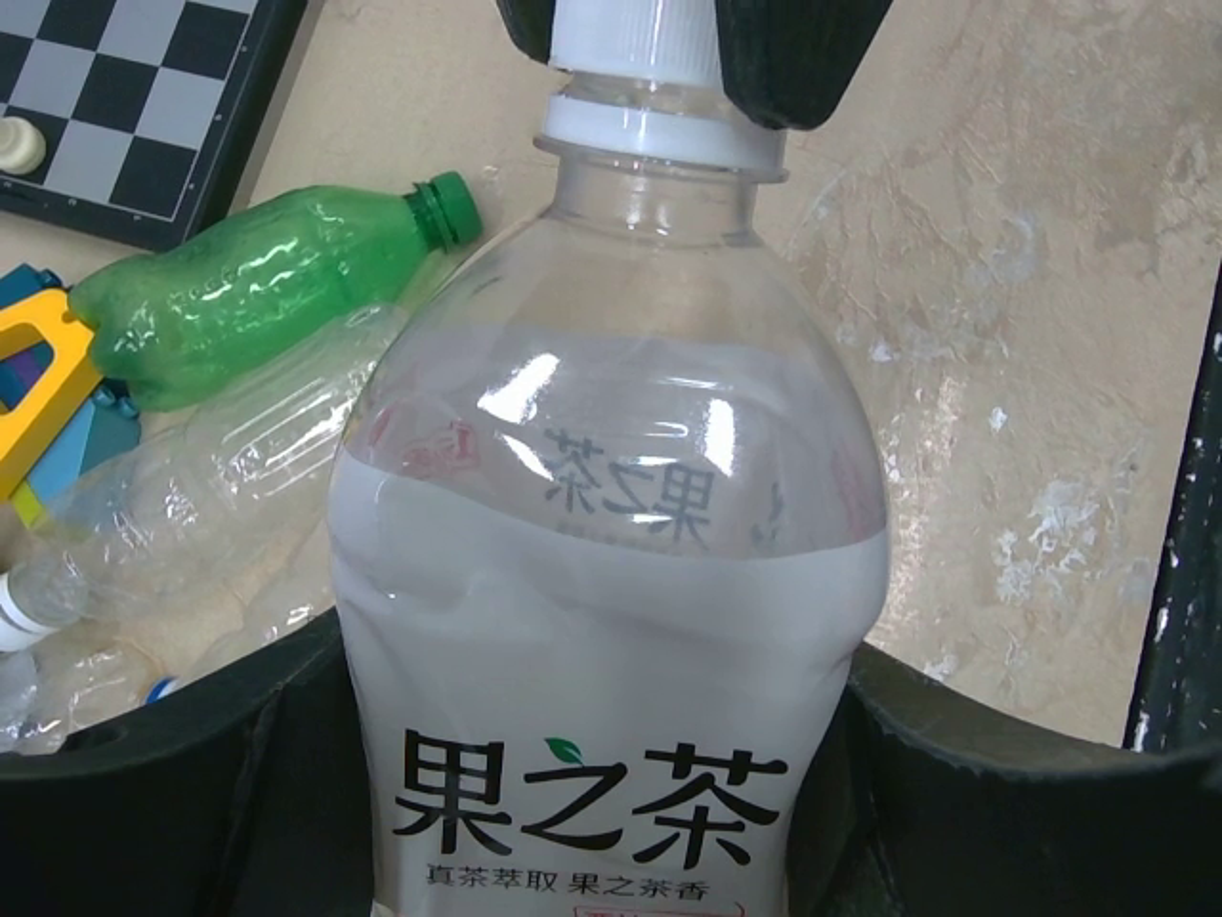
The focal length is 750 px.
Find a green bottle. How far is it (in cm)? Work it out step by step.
Pixel: (188, 316)
Edge pixels: (92, 360), (470, 198)
Size in the image = sqrt((470 - 92)**2 + (360 - 198)**2) = 411 px
Real size ~ 16.0 cm
Depth = focal length * real size / size in the image = 750 * 16.0 / 411 = 29.2 cm
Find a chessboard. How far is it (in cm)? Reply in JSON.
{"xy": [146, 94], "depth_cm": 34.6}
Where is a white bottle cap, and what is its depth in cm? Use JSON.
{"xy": [23, 631], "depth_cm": 29.6}
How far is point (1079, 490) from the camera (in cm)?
29.4
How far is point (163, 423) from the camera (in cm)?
33.2
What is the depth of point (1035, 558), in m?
0.292
